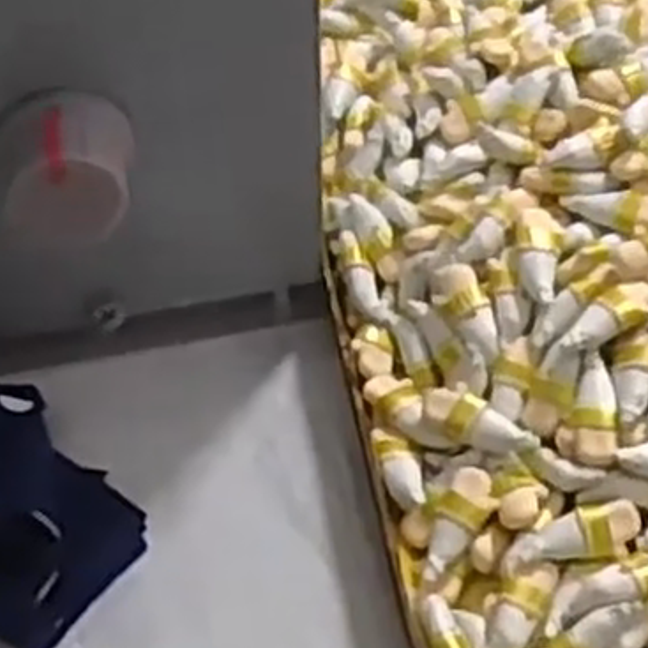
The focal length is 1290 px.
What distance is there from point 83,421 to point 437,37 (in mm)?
122

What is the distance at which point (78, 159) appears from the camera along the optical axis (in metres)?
0.21

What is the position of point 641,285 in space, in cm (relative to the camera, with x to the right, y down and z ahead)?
(6.0, -0.7, 24.6)

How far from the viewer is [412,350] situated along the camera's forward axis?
0.855ft

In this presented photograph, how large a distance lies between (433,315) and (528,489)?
41 millimetres

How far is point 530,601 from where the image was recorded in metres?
0.23

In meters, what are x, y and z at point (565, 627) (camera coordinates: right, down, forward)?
(0.042, 0.053, 0.228)

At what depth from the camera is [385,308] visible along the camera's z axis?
0.27m

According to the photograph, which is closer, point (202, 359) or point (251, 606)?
point (251, 606)

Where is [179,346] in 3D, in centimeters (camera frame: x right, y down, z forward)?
(-3.1, 0.5, 27.5)

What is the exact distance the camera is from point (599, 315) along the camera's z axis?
243 millimetres

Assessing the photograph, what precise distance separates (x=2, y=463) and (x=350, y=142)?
0.349 feet

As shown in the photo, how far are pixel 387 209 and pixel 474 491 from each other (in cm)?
6.6

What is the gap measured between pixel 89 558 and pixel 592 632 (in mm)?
93

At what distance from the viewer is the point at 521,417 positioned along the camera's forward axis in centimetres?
24.6

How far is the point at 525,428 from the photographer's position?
0.798ft

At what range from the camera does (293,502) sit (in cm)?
25.7

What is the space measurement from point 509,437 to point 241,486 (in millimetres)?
55

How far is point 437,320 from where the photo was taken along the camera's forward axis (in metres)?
0.26
